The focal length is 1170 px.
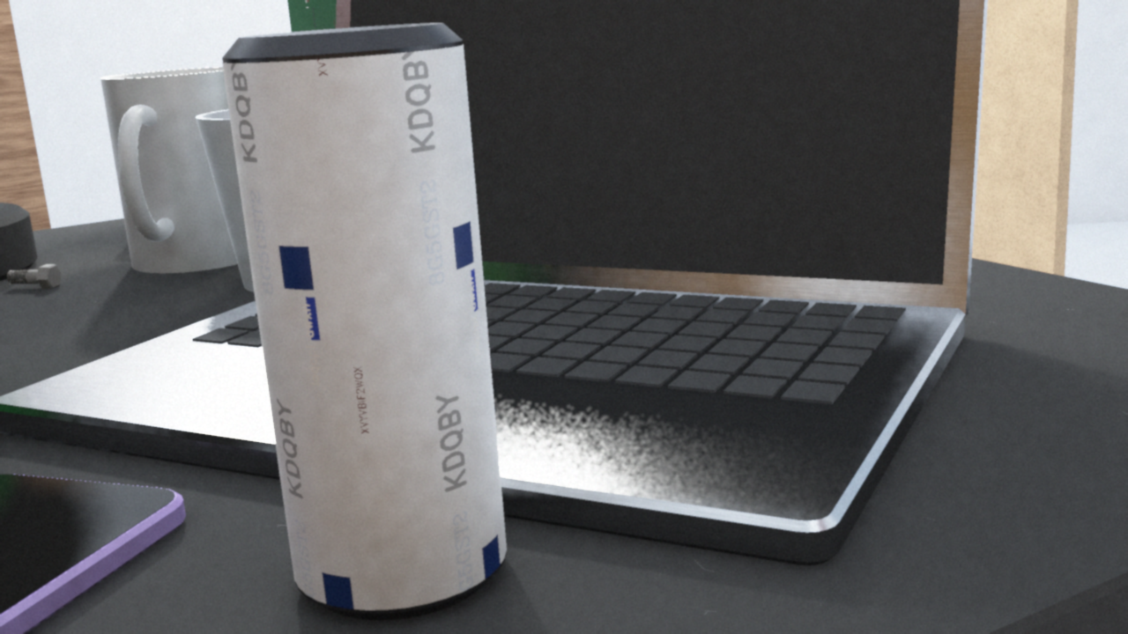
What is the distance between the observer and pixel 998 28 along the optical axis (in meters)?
2.371

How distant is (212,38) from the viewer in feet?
12.647

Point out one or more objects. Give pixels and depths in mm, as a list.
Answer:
- bolt (39,276): 642 mm
- laptop (658,267): 506 mm

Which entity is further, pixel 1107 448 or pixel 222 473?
pixel 222 473

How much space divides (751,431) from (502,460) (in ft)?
0.239

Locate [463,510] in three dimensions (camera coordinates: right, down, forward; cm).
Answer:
(-2.3, 4.5, 27.1)

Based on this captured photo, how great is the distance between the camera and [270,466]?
0.358 meters

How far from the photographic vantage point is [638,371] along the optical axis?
0.399m

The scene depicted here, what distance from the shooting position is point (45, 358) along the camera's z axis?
1.675 feet

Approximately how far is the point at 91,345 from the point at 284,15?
138.18 inches

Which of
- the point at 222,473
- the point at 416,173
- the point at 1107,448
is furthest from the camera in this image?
the point at 222,473

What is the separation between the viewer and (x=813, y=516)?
28.5cm

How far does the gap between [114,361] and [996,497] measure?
1.068 feet

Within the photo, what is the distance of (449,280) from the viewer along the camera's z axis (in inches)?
10.17

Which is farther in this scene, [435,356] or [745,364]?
[745,364]

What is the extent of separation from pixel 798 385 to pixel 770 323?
0.072 meters

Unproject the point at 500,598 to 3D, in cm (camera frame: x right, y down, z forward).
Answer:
(-1.5, 6.8, 28.1)

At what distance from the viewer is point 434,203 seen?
0.252 m
